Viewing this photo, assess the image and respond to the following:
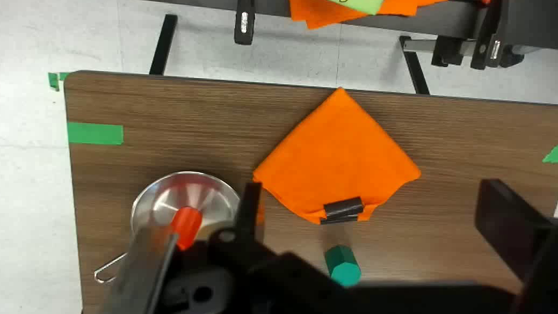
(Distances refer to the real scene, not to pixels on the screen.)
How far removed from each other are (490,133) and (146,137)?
0.41 meters

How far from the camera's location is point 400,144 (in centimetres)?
47.0

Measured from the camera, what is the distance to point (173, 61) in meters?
1.07

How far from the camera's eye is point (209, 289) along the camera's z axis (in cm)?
11.3

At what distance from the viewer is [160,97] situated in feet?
1.46

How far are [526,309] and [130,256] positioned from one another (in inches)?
3.67

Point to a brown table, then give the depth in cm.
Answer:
(468,137), 46.9 cm

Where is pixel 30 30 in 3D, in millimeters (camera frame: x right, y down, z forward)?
(-629, -322, 1040)

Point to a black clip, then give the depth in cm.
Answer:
(343,207), 47.1 cm

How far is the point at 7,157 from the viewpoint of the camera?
3.750ft

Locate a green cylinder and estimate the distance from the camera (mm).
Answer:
(343,266), 489 mm

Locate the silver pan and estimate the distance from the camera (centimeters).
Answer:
[187,192], 48.2 centimeters

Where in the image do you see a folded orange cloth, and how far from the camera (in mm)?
[336,153], 455 mm

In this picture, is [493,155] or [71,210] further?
[71,210]

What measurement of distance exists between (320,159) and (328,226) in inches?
4.08

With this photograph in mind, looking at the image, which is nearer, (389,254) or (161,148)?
(161,148)

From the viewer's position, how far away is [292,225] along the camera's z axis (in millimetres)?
509

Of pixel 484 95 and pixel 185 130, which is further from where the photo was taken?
pixel 484 95

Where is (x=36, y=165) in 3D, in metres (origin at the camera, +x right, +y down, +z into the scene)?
(-0.681, 0.023, 1.154)

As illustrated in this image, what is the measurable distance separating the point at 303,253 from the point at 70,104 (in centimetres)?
32.9

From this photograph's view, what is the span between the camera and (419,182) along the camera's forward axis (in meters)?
0.49

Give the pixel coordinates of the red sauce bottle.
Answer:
(187, 223)

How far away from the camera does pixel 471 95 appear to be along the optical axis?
1.13m
